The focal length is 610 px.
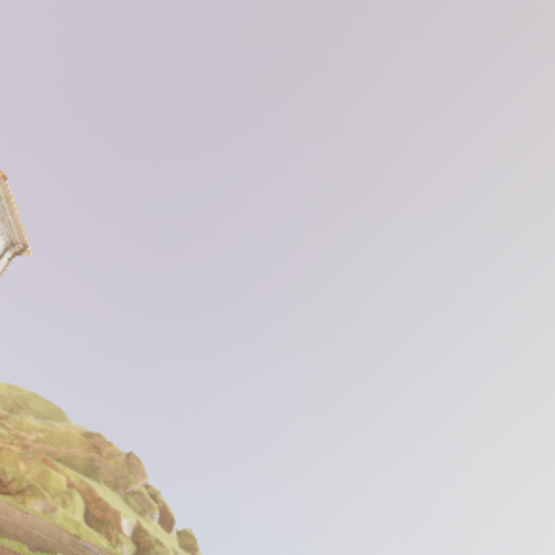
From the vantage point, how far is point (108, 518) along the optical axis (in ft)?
96.8

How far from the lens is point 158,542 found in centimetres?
3067

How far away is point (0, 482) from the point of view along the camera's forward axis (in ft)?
80.5

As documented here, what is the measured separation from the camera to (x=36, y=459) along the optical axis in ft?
98.8

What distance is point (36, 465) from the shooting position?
2958 cm

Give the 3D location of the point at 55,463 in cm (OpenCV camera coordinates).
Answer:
(-1204, 1007, 3041)

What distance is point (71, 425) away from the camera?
122 ft

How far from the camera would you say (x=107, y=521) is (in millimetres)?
29332

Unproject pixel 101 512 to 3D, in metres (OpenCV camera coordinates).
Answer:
(-9.35, 12.42, 29.59)

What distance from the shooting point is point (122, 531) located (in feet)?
96.4

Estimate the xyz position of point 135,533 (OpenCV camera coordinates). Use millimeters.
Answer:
(-7801, 13975, 30624)

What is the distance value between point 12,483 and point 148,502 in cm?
1128

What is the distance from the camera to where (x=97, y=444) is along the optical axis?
35.2 meters
